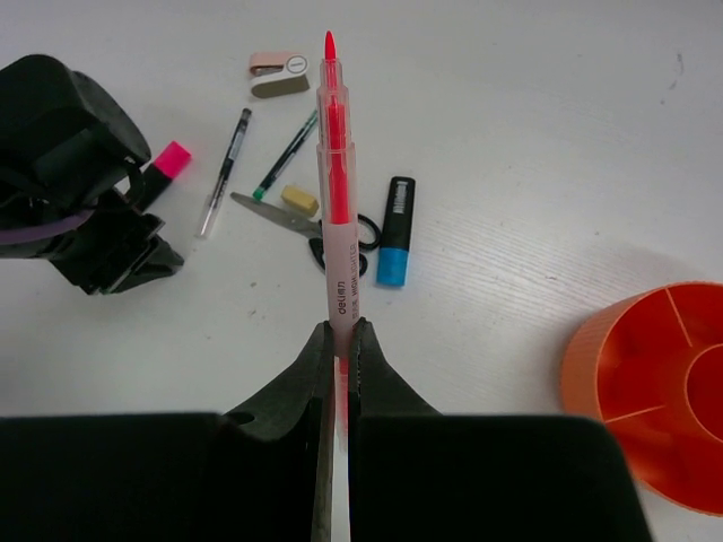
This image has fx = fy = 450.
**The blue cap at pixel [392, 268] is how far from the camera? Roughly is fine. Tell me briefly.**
Looks like 40cm.

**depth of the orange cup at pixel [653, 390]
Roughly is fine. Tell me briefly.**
30cm or so.

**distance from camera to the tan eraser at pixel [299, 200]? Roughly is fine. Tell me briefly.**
Roughly 42cm.

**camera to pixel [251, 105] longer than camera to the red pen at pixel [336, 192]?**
Yep

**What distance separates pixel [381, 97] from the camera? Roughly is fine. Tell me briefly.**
Depth: 46cm.

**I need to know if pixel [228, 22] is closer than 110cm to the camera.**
Yep

